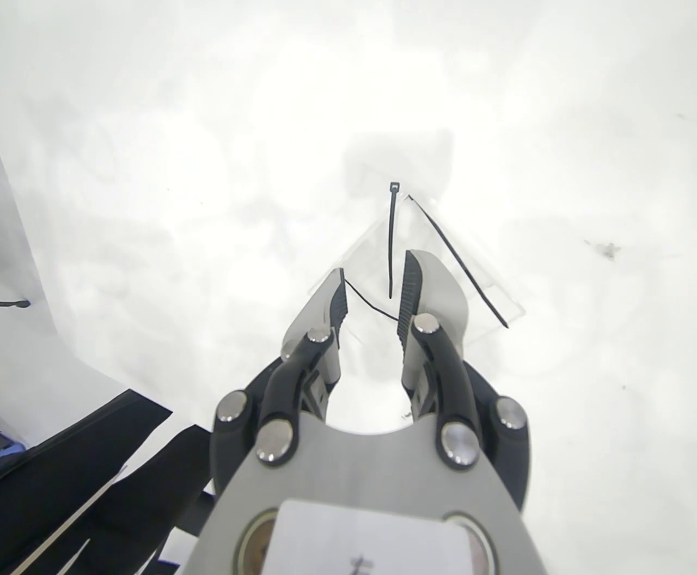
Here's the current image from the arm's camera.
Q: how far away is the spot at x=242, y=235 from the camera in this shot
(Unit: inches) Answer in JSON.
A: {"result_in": 8.0}
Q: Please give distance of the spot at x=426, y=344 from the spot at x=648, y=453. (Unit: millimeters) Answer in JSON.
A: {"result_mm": 250}
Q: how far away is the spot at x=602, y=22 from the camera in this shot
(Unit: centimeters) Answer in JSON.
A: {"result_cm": 11.2}
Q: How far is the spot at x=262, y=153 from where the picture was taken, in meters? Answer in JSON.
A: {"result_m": 0.174}
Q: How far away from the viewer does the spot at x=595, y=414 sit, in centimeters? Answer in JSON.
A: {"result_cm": 18.3}
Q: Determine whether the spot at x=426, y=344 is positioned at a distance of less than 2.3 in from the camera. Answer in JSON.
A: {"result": false}
